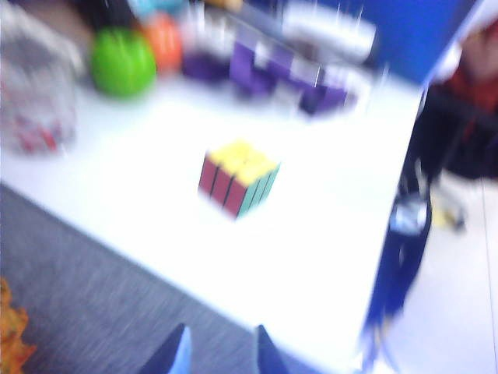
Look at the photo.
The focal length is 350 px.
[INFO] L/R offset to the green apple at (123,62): left by 150 millimetres
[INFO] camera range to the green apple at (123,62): 417 millimetres
